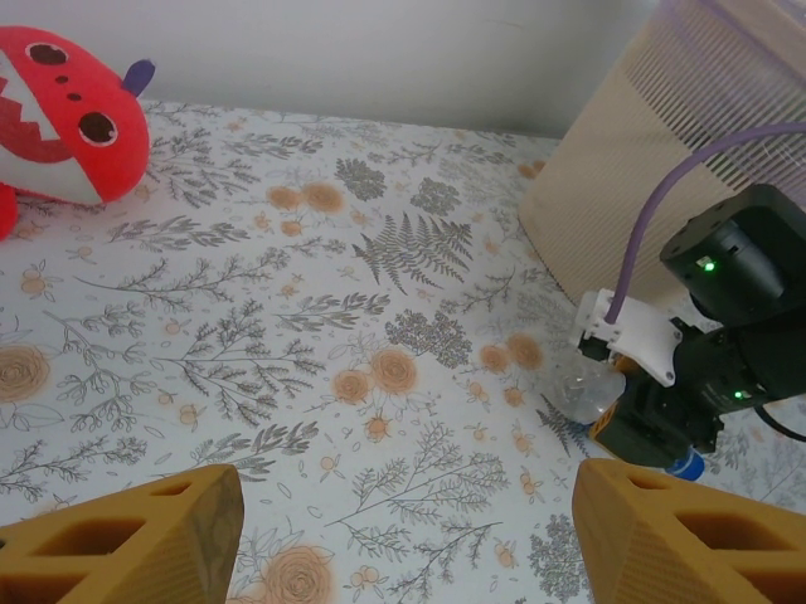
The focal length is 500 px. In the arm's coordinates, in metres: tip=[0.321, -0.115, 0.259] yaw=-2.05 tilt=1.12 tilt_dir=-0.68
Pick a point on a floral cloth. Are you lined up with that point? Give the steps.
Floral cloth: pixel (317, 305)
Going straight down, the gripper lands: below the image
Gap right in the image ≈ 0.025 m
Gap up in the image ≈ 0.224 m
Image right, in the arm's axes = (cos(yaw), sin(yaw)) = (cos(-2.05), sin(-2.05)) = (-0.461, -0.887)
Image up, in the arm's axes = (-sin(yaw), cos(yaw)) = (0.887, -0.461)
Move = gap right × image right + gap up × image up = 0.025 × (-0.461, -0.887) + 0.224 × (0.887, -0.461) = (0.187, -0.125) m
Target = tip + move = (0.321, -0.115) + (0.187, -0.125) = (0.508, -0.240) m
Length of the move = √(0.187² + (-0.125)²) = 0.225 m
Lined up (within 0.02 m)? 0.225 ≥ 0.02, so no
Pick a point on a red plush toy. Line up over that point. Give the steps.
Red plush toy: pixel (73, 131)
Going straight down, the gripper lands: below the image
Gap right in the image ≈ -0.167 m
Gap up in the image ≈ 0.260 m
Image right, in the arm's axes = (cos(yaw), sin(yaw)) = (cos(-2.05), sin(-2.05)) = (-0.461, -0.887)
Image up, in the arm's axes = (-sin(yaw), cos(yaw)) = (0.887, -0.461)
Move = gap right × image right + gap up × image up = -0.167 × (-0.461, -0.887) + 0.260 × (0.887, -0.461) = (0.308, 0.028) m
Target = tip + move = (0.321, -0.115) + (0.308, 0.028) = (0.629, -0.087) m
Length of the move = √(0.308² + 0.028²) = 0.309 m
Lined up before moving (within 0.02 m)? 0.309 ≥ 0.02, so no
